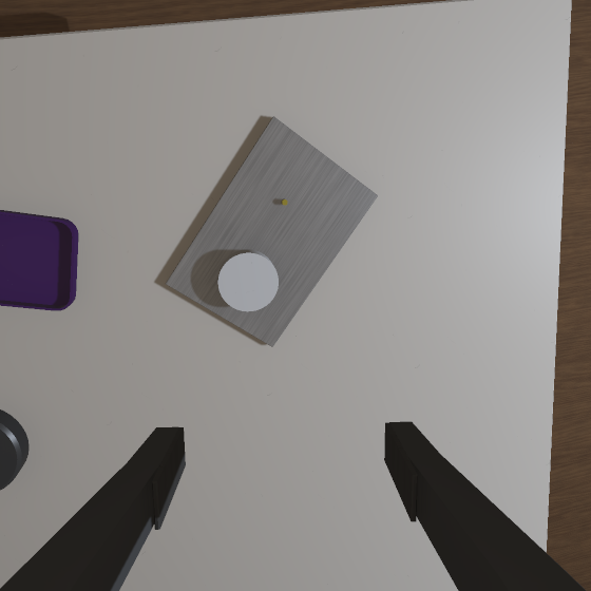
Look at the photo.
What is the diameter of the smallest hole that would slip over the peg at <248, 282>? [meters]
0.055 metres.
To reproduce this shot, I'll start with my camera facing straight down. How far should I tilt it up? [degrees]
18 degrees.
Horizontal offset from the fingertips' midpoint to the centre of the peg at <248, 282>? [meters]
0.016 metres.
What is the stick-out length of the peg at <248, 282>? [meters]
0.019 metres.
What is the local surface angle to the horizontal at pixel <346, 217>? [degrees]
0 degrees.
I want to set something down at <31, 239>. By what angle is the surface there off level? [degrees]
0 degrees.
